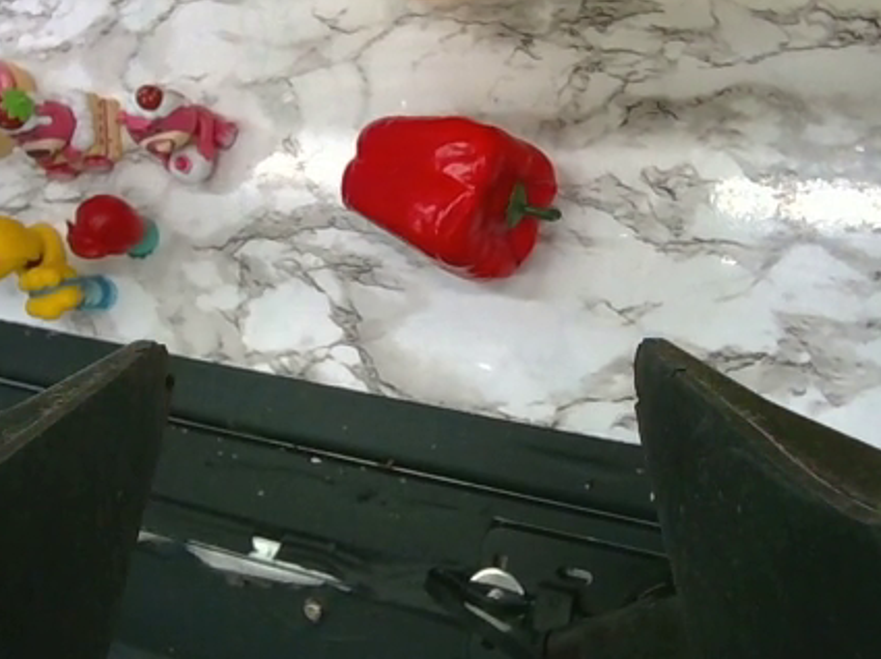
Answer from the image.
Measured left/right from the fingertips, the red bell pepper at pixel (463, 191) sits 21 mm right.
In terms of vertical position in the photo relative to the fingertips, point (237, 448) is further down.
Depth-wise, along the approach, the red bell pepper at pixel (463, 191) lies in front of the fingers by 157 mm.
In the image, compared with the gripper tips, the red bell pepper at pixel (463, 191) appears higher.
